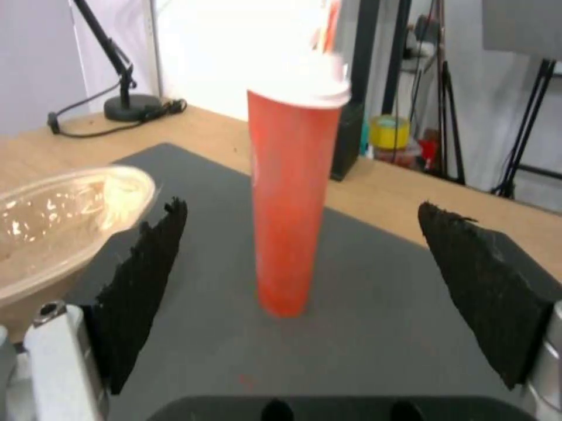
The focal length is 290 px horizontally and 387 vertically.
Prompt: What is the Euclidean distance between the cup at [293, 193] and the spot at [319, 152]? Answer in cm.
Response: 3.1 centimetres

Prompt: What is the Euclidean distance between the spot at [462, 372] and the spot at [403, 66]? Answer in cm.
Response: 144.6 centimetres

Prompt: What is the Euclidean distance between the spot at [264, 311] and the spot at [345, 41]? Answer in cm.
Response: 66.3 centimetres

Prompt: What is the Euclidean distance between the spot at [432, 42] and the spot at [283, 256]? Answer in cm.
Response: 208.0 centimetres

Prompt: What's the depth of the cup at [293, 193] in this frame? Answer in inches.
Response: 8.7 inches

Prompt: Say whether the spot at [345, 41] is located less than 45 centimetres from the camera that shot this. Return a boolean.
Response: False

